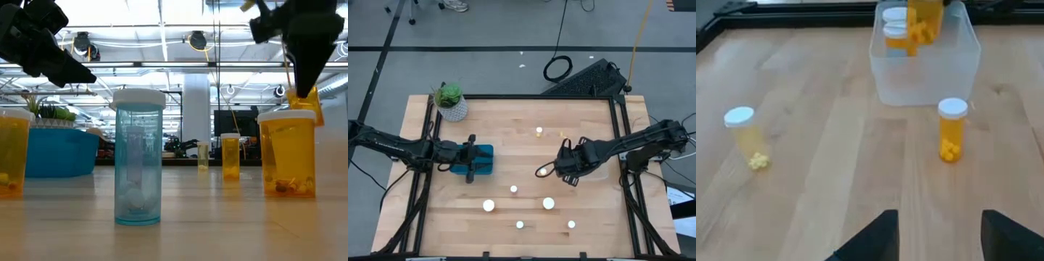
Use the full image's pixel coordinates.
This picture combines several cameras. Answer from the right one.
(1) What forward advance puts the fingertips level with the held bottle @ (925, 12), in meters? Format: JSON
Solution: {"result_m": 0.298}
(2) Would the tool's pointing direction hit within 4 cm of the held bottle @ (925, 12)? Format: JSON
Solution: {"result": false}
